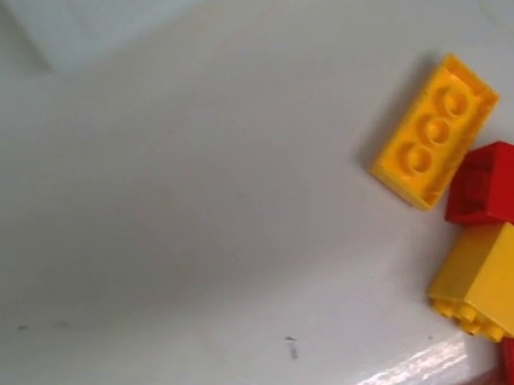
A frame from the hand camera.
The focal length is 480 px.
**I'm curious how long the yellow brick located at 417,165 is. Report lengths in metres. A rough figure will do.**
It's 0.06 metres long.

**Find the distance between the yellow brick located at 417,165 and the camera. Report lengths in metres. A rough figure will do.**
Maybe 0.21 metres.

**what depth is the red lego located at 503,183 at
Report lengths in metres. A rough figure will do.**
Roughly 0.19 metres from the viewpoint.

